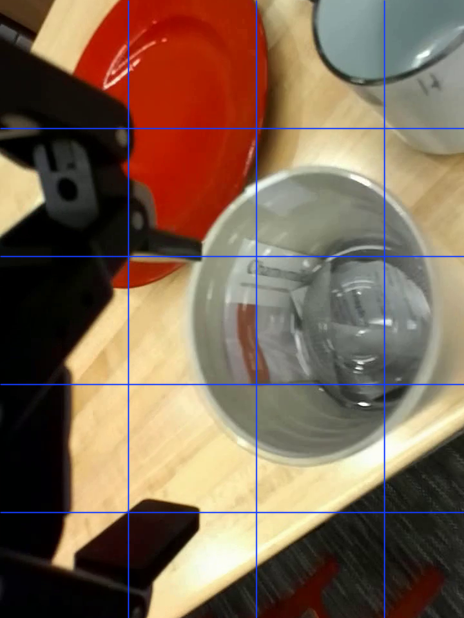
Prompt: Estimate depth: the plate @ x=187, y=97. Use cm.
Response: 37.5 cm

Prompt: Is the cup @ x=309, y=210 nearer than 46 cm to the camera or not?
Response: Yes

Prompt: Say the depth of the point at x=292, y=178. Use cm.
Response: 17.2 cm

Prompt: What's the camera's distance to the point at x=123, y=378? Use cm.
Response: 39.7 cm

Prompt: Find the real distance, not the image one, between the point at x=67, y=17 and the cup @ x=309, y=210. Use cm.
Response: 46.4 cm

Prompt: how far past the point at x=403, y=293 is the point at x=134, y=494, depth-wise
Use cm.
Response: 13.2 cm

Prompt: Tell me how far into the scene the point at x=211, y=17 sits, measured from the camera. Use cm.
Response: 34.4 cm

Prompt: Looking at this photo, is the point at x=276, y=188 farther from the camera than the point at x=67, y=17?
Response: No

